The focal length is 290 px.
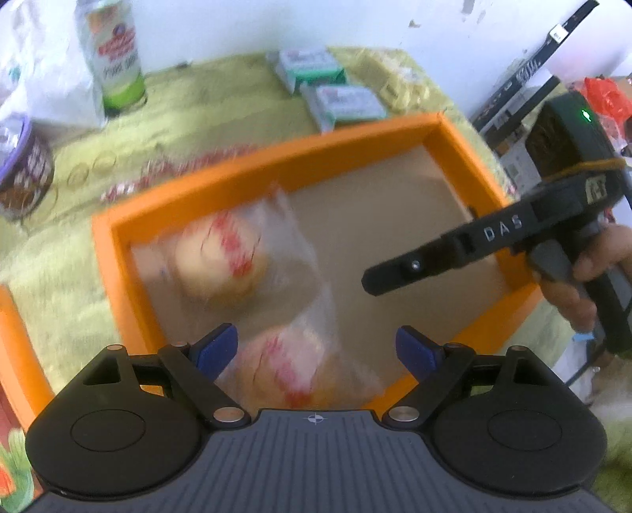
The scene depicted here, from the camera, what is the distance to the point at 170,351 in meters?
0.089

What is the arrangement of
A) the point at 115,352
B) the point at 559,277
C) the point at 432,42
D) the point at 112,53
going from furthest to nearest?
the point at 432,42 → the point at 112,53 → the point at 559,277 → the point at 115,352

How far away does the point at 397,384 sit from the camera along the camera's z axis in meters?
0.238

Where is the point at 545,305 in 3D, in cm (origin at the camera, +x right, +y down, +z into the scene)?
(31.8, 6.4, 31.9)

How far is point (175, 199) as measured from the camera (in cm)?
20.3

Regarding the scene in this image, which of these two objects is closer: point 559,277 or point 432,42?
point 559,277

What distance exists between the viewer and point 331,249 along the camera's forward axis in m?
0.270

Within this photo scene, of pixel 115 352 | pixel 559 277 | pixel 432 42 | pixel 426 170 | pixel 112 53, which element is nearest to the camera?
pixel 115 352

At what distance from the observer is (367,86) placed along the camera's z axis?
375mm

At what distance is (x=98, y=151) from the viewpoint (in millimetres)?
249

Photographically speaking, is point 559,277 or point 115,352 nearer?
point 115,352

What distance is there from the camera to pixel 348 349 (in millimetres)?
243

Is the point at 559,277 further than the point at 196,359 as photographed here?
Yes

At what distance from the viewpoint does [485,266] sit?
1.012 feet

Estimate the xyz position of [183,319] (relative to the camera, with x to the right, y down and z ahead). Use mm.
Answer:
(-107, 48, 218)

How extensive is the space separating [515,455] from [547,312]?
395 mm

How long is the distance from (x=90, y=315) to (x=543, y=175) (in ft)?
1.247

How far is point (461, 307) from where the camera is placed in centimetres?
28.3

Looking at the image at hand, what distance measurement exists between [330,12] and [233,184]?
1.106 feet

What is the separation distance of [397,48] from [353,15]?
144 mm

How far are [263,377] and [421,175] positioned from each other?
28.1 cm

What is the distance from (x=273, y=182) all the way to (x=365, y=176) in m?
0.109

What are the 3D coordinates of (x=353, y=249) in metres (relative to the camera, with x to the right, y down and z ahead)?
(0.034, -0.010, 0.275)
